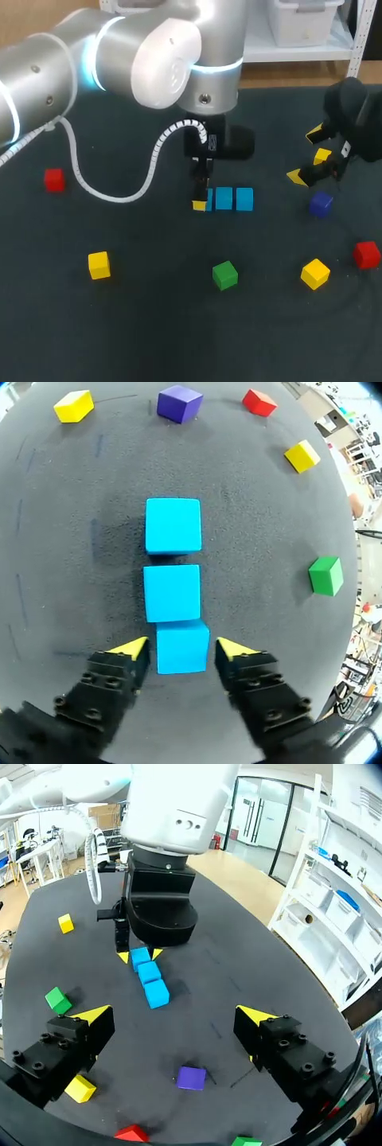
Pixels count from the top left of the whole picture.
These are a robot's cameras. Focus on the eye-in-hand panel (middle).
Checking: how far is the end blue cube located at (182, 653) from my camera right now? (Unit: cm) around 8.6 cm
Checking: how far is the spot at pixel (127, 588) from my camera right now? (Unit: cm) around 11.0 cm
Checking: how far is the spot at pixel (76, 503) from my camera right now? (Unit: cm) around 9.9 cm
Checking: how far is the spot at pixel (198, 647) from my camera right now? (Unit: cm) around 8.7 cm
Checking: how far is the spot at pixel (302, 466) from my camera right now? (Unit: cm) around 13.4 cm
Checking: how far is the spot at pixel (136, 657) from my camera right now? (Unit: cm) around 8.1 cm
